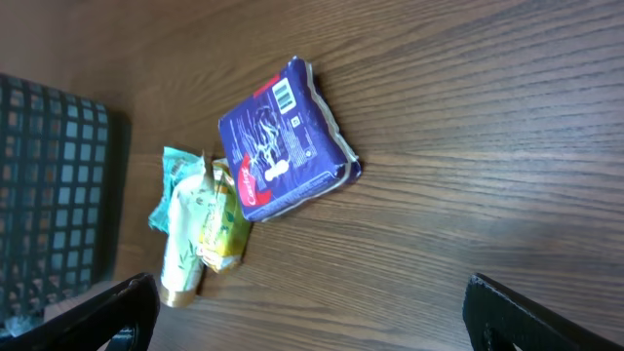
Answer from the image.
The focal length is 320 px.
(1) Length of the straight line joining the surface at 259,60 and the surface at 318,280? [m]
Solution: 0.280
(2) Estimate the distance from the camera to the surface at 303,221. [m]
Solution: 0.355
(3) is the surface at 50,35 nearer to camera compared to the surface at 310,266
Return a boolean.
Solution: false
